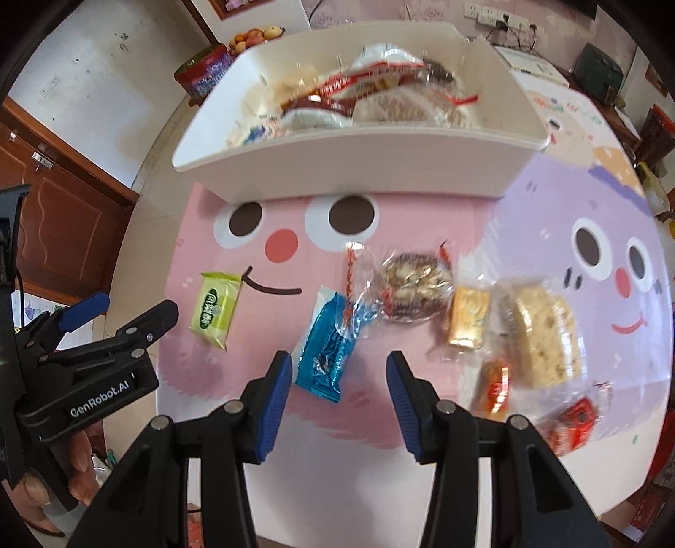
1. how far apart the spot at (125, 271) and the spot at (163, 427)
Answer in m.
1.754
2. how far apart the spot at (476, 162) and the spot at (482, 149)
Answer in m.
0.016
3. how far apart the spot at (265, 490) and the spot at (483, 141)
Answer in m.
0.322
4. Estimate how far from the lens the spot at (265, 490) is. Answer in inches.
7.0
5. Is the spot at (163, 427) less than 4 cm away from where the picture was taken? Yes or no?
No
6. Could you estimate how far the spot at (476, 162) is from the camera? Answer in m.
0.146
